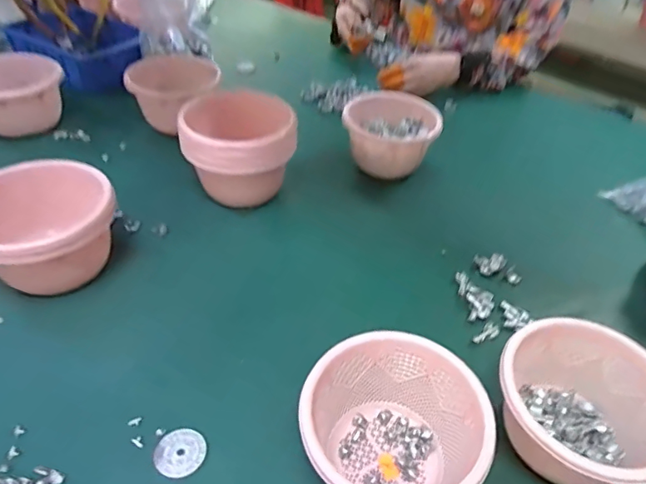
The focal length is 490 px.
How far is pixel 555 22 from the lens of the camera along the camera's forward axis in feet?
3.273

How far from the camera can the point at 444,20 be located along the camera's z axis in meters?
1.072

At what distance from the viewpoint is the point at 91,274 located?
56.7cm

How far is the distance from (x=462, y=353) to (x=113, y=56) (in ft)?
2.596

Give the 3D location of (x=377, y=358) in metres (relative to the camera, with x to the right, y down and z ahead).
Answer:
(0.050, 0.106, 0.448)

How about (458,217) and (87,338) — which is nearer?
(87,338)

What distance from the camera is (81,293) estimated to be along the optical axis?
571mm

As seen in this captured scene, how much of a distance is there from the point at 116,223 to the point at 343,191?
318 millimetres

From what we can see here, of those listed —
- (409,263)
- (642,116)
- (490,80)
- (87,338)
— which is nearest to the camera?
(87,338)

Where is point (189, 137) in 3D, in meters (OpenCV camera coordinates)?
(-0.168, -0.132, 0.634)

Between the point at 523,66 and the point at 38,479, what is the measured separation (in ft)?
3.450

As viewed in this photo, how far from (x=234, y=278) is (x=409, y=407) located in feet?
0.796

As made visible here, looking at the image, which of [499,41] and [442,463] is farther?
[499,41]

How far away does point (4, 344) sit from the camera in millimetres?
511

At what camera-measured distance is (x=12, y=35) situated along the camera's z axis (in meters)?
0.940

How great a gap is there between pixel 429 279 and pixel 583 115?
70.1 cm

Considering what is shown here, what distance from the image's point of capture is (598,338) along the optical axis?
1.461 ft

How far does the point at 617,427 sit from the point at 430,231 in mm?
324

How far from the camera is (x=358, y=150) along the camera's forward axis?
73.0 centimetres

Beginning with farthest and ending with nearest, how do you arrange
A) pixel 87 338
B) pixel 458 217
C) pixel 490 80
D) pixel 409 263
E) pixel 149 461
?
pixel 490 80, pixel 458 217, pixel 409 263, pixel 87 338, pixel 149 461

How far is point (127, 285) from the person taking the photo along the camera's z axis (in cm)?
56.6

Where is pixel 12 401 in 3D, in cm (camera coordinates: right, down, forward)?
(-28.2, 14.5, 46.4)

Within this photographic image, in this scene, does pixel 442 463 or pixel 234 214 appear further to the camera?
pixel 234 214
